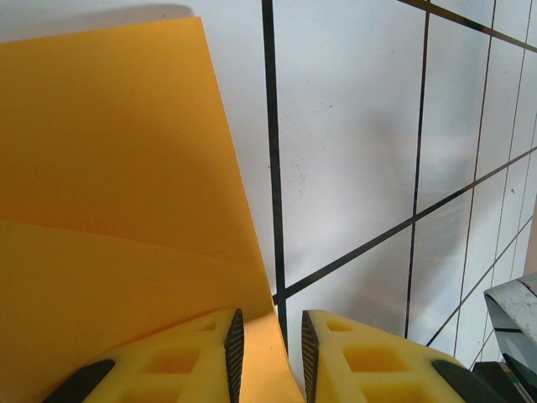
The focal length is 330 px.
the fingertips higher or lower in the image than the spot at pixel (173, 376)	higher
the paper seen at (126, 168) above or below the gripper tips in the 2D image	above
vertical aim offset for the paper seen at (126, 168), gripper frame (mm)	up 49
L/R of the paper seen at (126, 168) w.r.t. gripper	left
